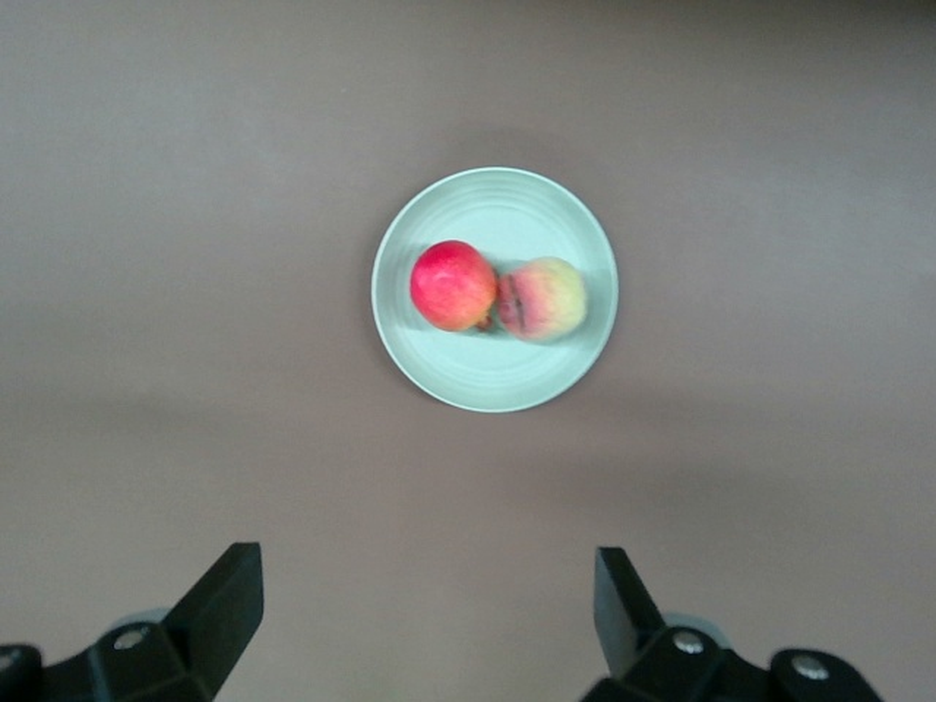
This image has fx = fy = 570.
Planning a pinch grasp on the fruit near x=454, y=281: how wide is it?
7.5 centimeters
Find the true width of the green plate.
22.7 centimeters
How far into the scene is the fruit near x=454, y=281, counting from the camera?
47.7 centimeters
